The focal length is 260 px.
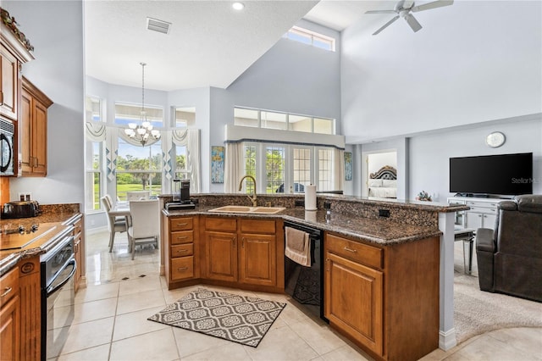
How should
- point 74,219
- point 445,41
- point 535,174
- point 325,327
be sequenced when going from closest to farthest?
point 325,327, point 74,219, point 535,174, point 445,41

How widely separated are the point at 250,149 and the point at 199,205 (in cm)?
347

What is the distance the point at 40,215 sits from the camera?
9.61ft

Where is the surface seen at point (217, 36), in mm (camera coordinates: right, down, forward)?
(-856, -2297, 4207)

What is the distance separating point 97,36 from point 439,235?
5.27 metres

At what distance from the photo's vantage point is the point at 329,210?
10.1 ft

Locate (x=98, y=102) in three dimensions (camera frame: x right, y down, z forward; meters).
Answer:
(-4.24, -1.90, 6.50)

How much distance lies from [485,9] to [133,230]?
7674mm

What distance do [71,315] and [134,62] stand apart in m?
4.68

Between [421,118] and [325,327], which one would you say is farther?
[421,118]

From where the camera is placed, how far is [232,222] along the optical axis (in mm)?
2955

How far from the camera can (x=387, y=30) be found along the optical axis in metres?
7.07

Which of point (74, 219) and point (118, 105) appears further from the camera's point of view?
point (118, 105)

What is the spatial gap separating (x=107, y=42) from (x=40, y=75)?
5.82 ft

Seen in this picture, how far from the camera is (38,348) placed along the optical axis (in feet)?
5.21

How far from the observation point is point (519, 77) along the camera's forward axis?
4.78 m

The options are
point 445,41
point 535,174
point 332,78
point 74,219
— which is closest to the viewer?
point 74,219

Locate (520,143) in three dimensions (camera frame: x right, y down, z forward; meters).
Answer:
(4.86, -0.72, 5.15)

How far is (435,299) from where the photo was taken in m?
1.96

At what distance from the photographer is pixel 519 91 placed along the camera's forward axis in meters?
4.76

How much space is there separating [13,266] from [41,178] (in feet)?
6.85

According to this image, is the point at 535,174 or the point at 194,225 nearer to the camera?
the point at 194,225

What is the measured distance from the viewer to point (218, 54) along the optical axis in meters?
4.84
